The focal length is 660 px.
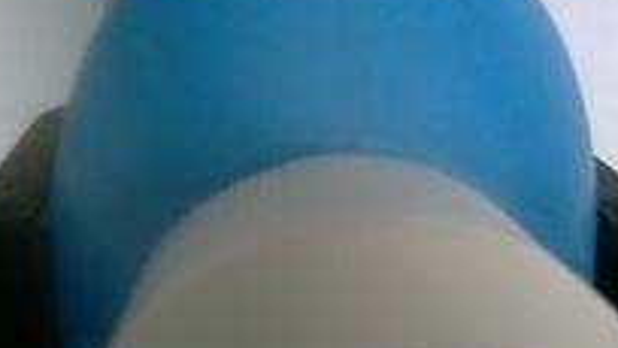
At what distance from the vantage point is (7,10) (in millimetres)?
331

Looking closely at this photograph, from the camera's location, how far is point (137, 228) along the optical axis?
0.08 meters

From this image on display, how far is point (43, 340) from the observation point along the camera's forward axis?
0.297 feet

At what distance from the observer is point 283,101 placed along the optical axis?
3.10 inches

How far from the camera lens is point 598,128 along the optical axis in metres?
0.37

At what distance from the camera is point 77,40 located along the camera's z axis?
1.108ft

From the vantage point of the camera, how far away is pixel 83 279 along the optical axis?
86 mm

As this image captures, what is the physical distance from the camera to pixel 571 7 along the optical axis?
34.6 centimetres

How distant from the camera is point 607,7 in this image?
34.8 cm

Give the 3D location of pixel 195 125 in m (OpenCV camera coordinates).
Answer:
(-0.014, -0.006, 0.079)
